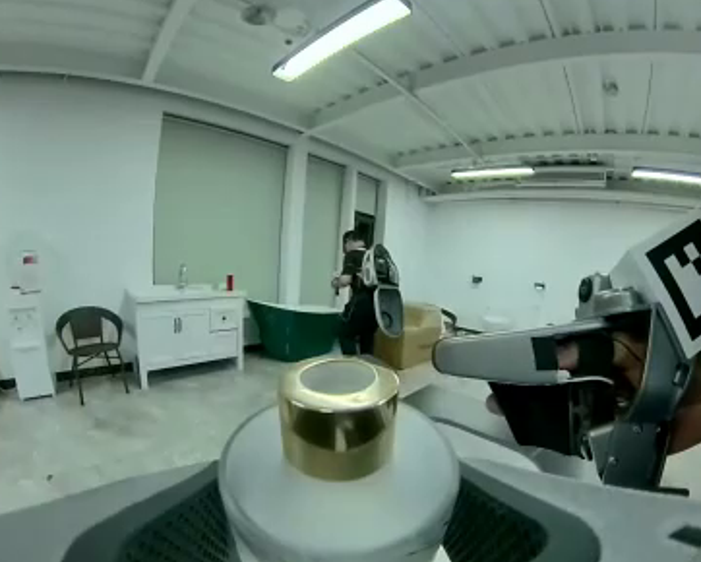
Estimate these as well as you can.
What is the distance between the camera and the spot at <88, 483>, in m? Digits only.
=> 0.912
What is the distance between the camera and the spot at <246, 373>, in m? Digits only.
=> 2.623
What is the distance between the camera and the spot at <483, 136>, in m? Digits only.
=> 3.486
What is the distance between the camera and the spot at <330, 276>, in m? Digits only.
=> 4.210
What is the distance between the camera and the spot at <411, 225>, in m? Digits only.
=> 5.353
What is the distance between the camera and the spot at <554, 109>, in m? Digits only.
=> 2.516
